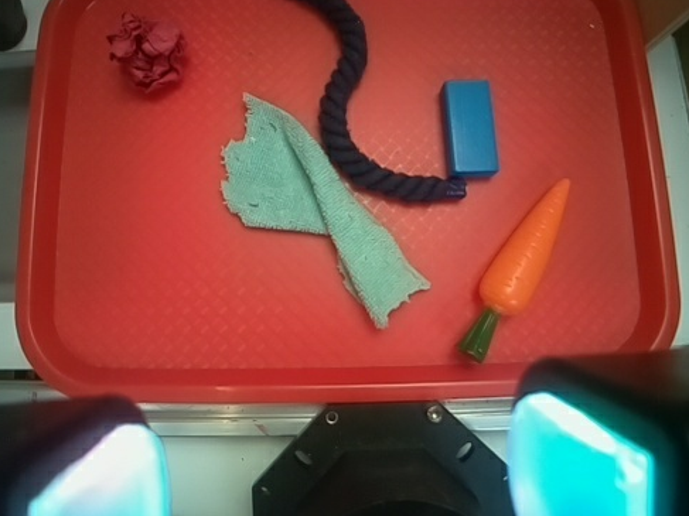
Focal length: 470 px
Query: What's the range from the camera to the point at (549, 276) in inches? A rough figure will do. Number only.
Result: 12
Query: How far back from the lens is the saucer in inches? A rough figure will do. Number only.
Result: No saucer visible
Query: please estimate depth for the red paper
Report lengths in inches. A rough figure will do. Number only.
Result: 12
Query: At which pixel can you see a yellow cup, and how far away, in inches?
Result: No yellow cup visible
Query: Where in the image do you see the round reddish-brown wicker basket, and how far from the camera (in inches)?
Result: No round reddish-brown wicker basket in view
